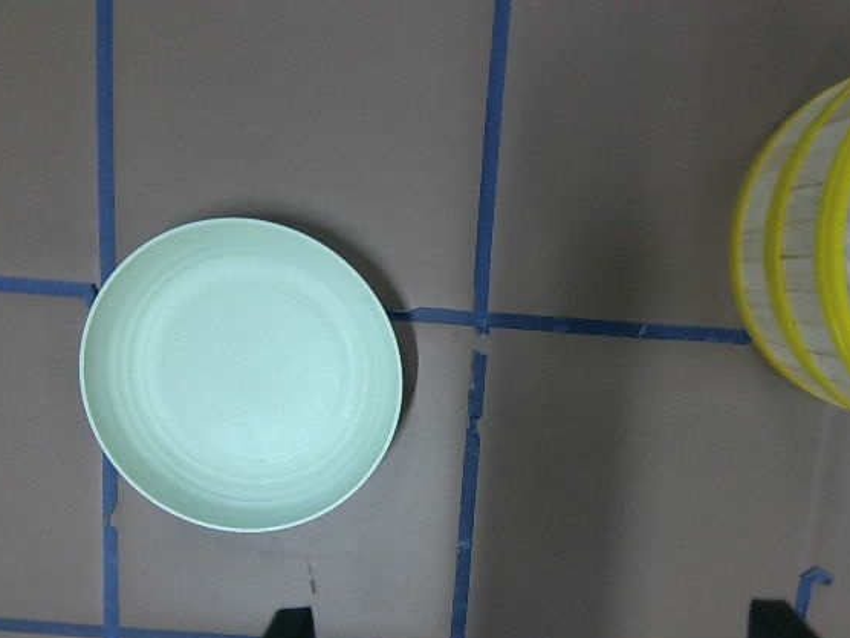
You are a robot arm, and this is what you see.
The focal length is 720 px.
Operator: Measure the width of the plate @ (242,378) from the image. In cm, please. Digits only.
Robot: 20
